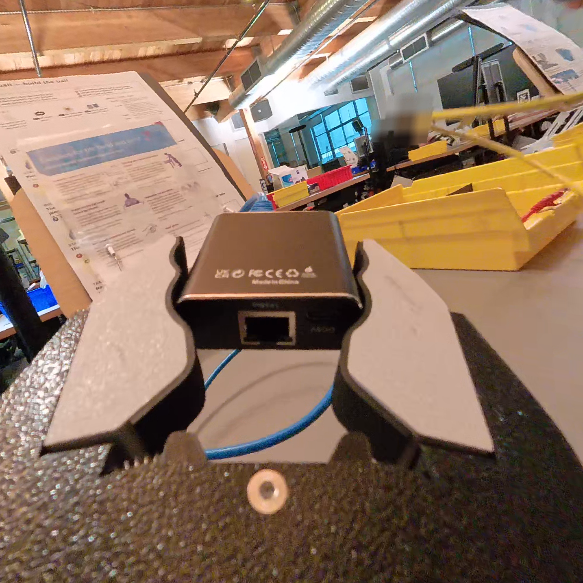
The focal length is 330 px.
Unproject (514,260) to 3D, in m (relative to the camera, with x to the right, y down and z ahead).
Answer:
(0.250, -0.038, 0.387)

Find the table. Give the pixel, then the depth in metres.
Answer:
[555, 320], 0.293 metres

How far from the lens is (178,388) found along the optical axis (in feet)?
0.226

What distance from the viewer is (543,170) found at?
0.466 m

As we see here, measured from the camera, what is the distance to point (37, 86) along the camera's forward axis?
19.23 inches

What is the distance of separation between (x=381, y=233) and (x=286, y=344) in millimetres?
442

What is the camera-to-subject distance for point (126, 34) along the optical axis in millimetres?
3563

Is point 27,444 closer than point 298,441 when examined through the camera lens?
Yes

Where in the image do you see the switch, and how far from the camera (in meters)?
(270,280), 0.096 meters

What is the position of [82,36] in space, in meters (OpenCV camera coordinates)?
(-2.366, -2.890, 3.332)

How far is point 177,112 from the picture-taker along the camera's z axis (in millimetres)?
575

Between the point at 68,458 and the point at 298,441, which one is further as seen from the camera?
the point at 298,441

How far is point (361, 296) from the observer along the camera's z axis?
99 millimetres

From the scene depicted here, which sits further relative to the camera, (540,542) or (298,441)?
(298,441)

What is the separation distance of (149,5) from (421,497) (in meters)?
5.331

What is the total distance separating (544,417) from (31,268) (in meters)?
4.529

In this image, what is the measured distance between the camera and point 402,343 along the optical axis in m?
0.082

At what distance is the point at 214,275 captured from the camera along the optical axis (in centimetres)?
9.9

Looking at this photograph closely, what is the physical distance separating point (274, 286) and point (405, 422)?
4.6 centimetres
